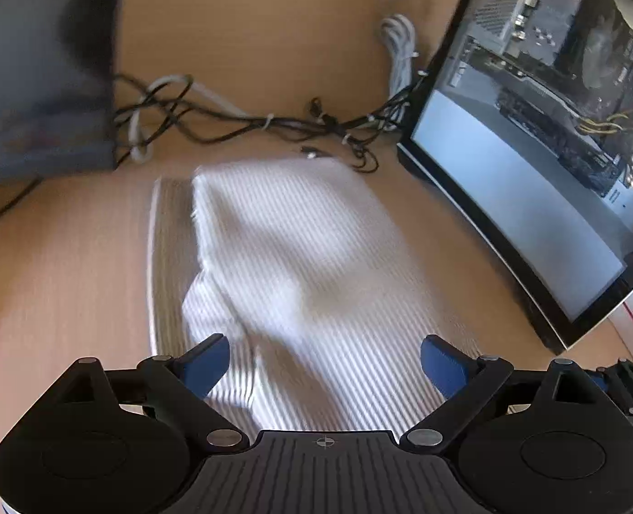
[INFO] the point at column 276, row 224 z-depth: 22 centimetres
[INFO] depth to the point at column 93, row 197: 27 centimetres
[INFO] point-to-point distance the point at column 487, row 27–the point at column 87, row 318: 49 centimetres
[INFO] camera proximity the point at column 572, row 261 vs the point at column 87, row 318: the point at column 87, row 318
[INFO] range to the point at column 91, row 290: 21 centimetres
